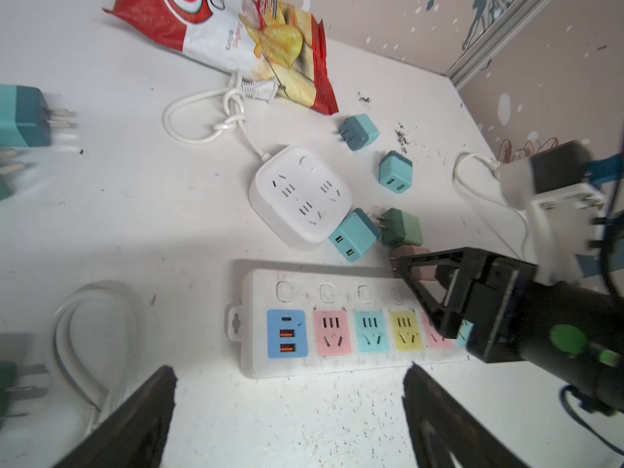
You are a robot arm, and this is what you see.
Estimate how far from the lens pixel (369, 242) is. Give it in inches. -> 11.8
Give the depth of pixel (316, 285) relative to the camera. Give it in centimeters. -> 24.2
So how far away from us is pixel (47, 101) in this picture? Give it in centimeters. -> 21.7
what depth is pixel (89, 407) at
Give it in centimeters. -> 15.6
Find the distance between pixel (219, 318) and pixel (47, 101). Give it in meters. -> 0.244
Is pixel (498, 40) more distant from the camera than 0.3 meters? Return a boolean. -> true
